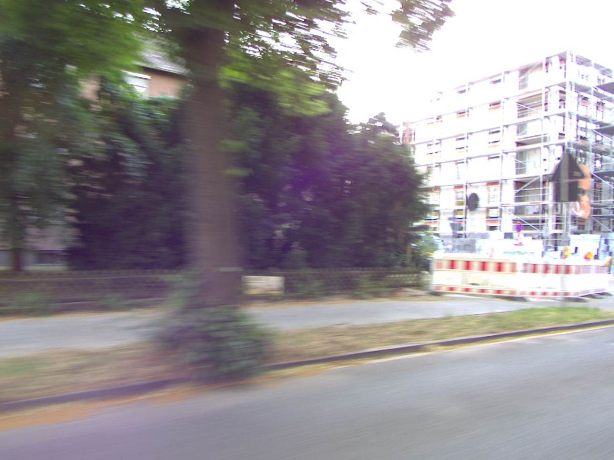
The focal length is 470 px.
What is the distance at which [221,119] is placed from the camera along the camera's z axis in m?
5.69

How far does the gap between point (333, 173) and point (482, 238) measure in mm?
22884

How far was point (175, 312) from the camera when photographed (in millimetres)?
5278

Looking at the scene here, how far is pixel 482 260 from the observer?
529 inches

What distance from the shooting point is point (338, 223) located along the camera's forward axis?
1331 centimetres

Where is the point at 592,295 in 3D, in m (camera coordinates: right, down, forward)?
(8.33, 1.86, 14.71)

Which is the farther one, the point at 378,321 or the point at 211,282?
the point at 378,321

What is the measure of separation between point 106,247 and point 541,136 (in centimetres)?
3599

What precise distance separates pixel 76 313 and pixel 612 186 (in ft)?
149

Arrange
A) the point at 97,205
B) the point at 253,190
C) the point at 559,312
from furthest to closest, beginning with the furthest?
1. the point at 253,190
2. the point at 97,205
3. the point at 559,312

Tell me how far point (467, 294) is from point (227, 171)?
360 inches

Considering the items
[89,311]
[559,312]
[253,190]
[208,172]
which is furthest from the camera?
[253,190]

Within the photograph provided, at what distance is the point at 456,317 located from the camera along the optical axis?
890 centimetres

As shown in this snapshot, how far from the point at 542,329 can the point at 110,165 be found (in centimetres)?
1056

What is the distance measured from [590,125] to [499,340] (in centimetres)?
3509

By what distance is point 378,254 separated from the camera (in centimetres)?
1630

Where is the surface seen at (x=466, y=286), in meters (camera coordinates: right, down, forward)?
(4.39, 1.52, 13.49)

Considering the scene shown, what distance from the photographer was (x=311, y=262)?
13813 mm

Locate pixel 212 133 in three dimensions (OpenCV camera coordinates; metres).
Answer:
(-1.15, -1.13, 5.59)

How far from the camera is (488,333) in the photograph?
8.08 m

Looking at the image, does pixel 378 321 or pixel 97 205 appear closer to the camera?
pixel 378 321

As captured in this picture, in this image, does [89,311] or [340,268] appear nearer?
[89,311]

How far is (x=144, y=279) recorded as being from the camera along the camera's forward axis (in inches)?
354
